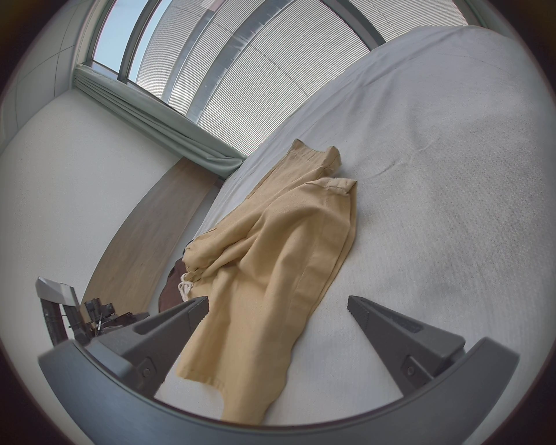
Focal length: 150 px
the spot at pixel (153, 307) depth:
63.4cm.
depth of the spot at pixel (223, 275):
21.3cm.
the spot at pixel (205, 280) range from camera:
29.9cm.
the spot at pixel (325, 356) distance from lens:
7.3cm.
real distance the spot at pixel (223, 275) to the spot at pixel (325, 356):
17.8cm.
range to the spot at pixel (223, 177):
132.1cm.
Euclidean distance the spot at pixel (202, 292) to the spot at pixel (392, 151):
38.4cm.
the spot at pixel (392, 151) camera depth:
11.2cm.
